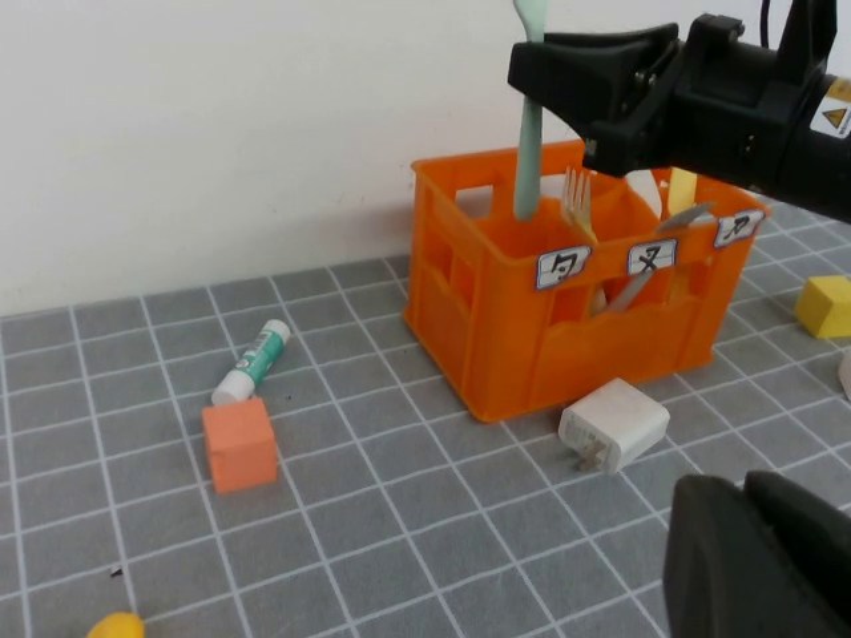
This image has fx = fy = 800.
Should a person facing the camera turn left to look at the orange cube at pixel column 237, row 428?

No.

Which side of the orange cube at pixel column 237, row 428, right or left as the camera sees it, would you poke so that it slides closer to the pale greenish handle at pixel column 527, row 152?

Left.

